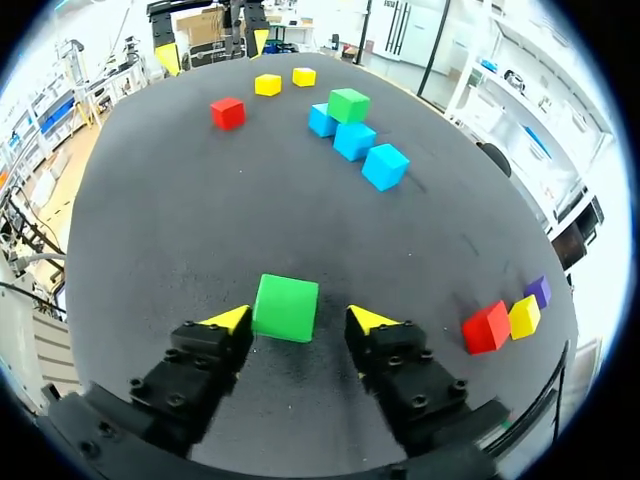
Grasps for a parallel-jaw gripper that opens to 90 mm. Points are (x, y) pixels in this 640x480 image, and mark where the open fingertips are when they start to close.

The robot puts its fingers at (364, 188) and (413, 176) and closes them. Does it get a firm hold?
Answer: Yes

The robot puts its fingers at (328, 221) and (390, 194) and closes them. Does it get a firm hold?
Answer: No

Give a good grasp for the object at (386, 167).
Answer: [[351, 164], [411, 186]]

